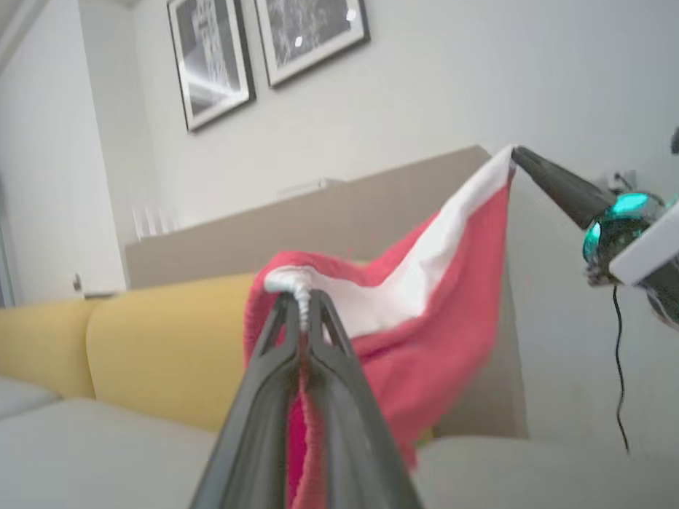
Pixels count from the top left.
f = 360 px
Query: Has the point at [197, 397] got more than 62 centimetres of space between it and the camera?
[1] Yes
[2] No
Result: [1] Yes
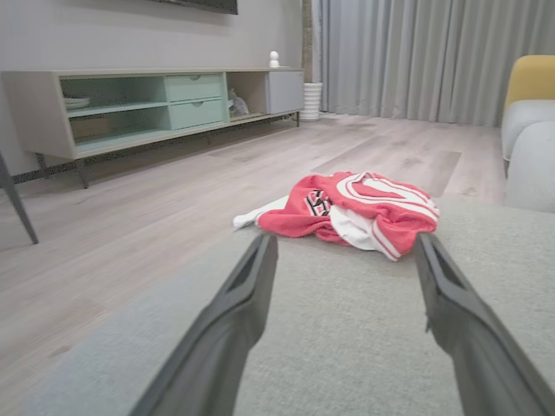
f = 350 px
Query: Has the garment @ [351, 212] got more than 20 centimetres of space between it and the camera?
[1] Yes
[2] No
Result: [1] Yes
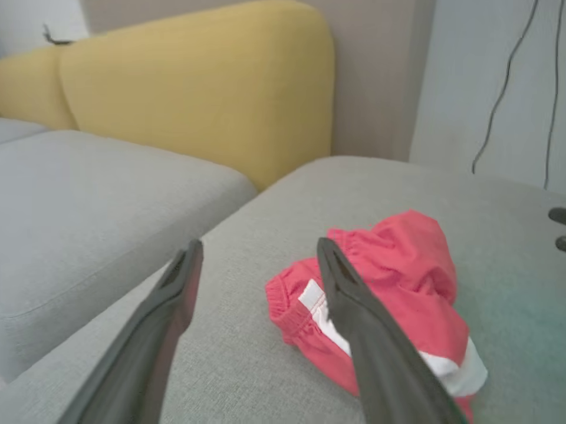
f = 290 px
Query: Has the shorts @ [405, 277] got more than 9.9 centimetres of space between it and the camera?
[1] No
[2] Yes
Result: [2] Yes
